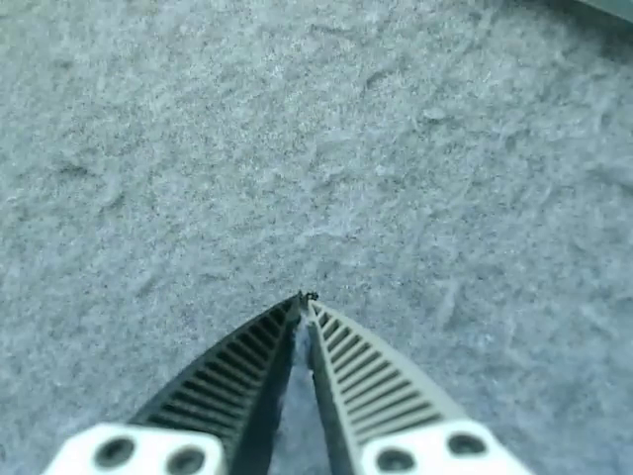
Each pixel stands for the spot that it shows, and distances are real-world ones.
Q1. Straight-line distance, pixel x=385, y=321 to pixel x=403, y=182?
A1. 0.044 meters

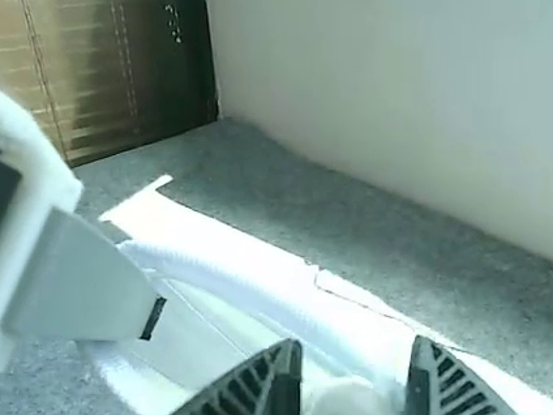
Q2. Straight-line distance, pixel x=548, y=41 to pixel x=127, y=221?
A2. 0.390 meters

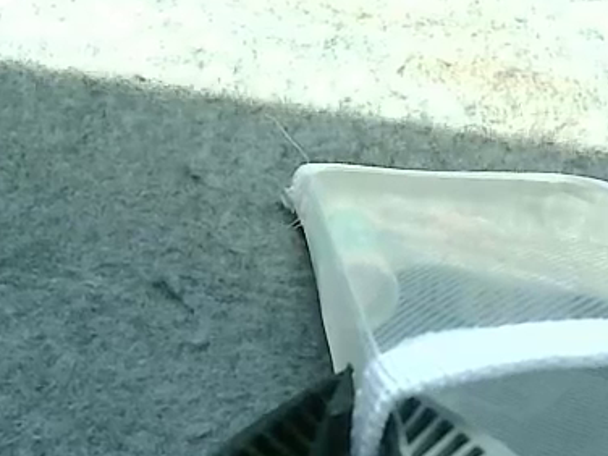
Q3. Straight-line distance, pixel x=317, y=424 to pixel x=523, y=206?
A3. 0.196 meters

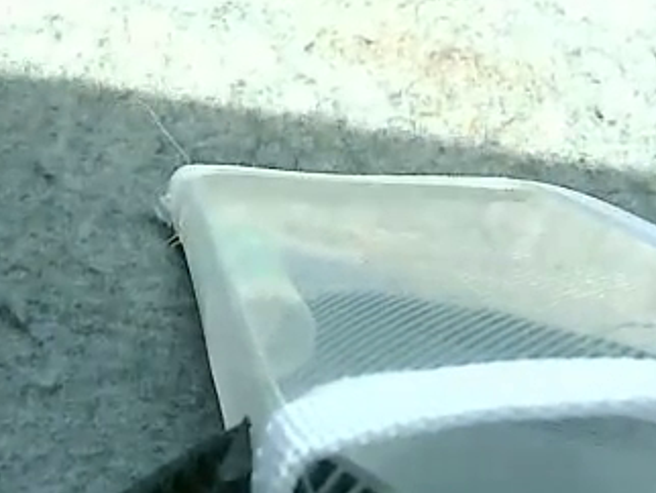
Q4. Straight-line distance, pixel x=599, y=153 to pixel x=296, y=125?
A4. 0.109 meters

